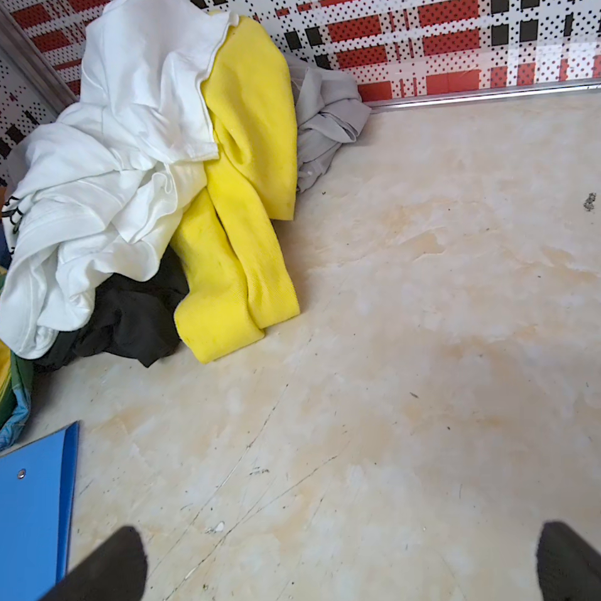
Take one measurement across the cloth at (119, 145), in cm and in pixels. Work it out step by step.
Physical span ~ 34.7 cm
Opposite edges: (9, 346), (196, 8)
Apparent span = sqrt((196 - 9)**2 + (346 - 8)**2) = 386 px
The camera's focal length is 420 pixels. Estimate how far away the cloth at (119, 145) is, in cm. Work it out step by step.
Depth = focal length * physical span / apparent span = 420 * 34.7 / 386 = 37.8 cm
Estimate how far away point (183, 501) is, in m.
0.329
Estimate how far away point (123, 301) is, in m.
0.373
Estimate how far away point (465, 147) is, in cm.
44.4
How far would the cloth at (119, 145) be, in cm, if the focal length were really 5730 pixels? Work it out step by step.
Depth = focal length * physical span / apparent span = 5730 * 34.7 / 386 = 515.1 cm
